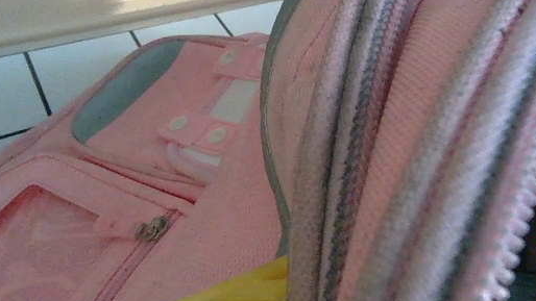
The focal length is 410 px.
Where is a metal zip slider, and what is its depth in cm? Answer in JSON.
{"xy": [149, 231], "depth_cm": 27.9}
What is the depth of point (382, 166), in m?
0.060
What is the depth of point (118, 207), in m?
0.293
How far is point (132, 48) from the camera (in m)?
0.434
